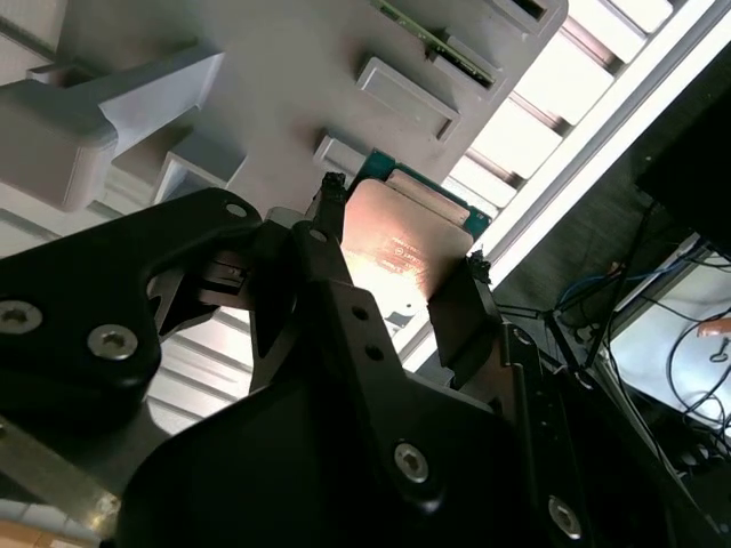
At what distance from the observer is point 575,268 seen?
131.8cm

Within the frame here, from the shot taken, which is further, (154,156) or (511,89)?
(154,156)

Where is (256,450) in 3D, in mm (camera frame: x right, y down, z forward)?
(-15, 25, 62)

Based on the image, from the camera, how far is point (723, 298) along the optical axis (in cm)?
117.8

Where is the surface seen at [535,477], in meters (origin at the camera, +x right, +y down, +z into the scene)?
(0.027, 0.032, 0.071)

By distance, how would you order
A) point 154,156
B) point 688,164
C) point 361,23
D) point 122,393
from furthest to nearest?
point 688,164 → point 154,156 → point 361,23 → point 122,393

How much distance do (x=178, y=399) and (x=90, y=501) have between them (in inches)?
14.50

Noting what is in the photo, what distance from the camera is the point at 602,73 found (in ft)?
0.811

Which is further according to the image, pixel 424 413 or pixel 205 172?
pixel 205 172

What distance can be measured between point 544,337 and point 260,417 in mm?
1359

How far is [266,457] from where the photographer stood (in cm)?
6.2

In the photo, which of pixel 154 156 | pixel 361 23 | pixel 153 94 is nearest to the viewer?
pixel 153 94

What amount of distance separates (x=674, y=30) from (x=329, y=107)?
18.7cm

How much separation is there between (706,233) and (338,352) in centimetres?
110.0

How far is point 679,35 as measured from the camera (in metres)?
0.237

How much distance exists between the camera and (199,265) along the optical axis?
0.098 meters

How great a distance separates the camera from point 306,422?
0.070 m

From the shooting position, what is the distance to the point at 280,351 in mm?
95

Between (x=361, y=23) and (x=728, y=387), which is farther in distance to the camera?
(x=728, y=387)

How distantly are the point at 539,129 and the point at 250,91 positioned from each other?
0.548ft

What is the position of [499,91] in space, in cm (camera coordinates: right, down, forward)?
(7.4, -9.8, 24.6)

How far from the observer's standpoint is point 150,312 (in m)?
0.072

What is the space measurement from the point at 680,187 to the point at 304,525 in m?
1.240
